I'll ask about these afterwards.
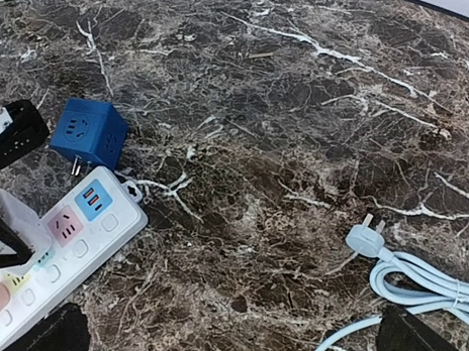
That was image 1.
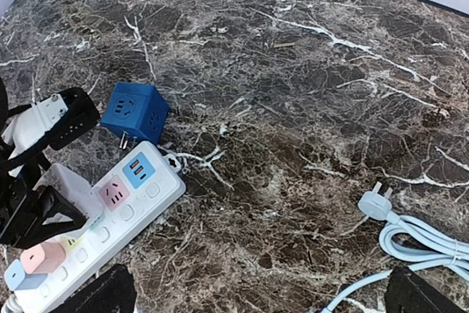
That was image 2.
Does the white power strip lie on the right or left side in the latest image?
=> left
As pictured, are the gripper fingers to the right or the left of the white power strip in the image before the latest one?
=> right
